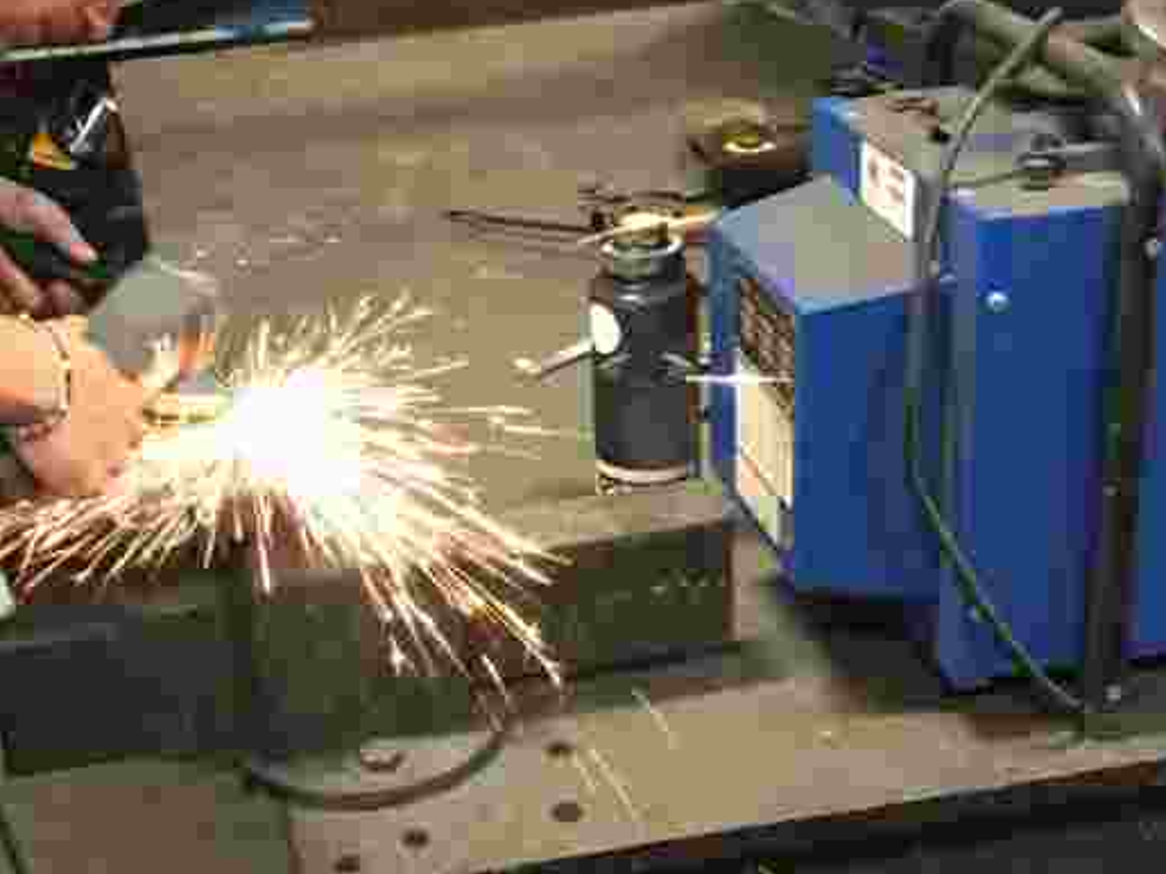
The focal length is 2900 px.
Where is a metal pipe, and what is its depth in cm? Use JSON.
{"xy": [1124, 336], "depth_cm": 194.1}
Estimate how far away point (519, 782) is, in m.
2.03
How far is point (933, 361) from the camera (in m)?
1.99
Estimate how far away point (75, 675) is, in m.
2.02
